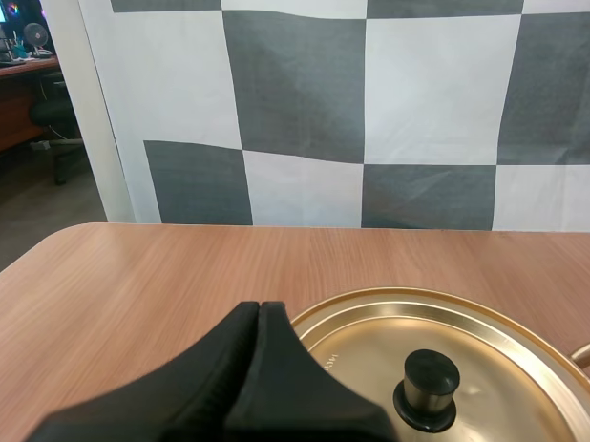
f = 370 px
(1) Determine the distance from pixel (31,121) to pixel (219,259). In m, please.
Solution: approximately 2.963 m
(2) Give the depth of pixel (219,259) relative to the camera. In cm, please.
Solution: approximately 40.2 cm
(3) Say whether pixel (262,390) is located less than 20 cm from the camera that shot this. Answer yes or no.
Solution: yes
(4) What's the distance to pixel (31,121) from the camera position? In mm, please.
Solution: approximately 2643 mm
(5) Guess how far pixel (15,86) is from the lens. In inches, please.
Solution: approximately 98.8 in
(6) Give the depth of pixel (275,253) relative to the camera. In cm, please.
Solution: approximately 40.9 cm
